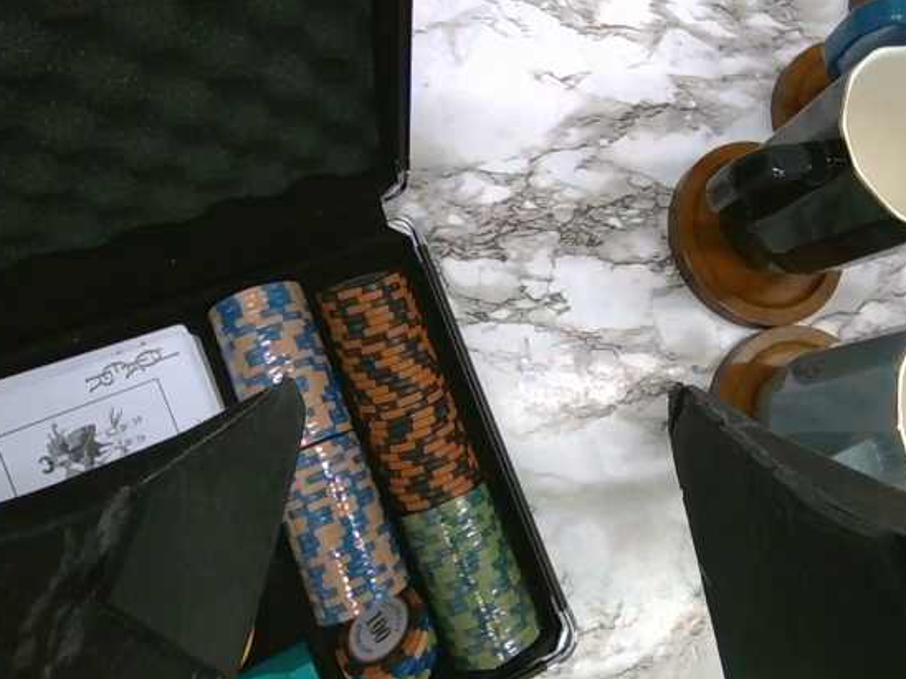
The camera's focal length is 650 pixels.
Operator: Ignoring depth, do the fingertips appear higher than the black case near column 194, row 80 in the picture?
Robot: No.
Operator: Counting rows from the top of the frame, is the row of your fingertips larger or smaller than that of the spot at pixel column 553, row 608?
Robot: The row number is smaller for the fingertips.
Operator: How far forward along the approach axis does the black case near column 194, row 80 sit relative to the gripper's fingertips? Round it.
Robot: 4 inches forward.
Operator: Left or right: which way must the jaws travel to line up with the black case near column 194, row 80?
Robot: Left, judging by the image.
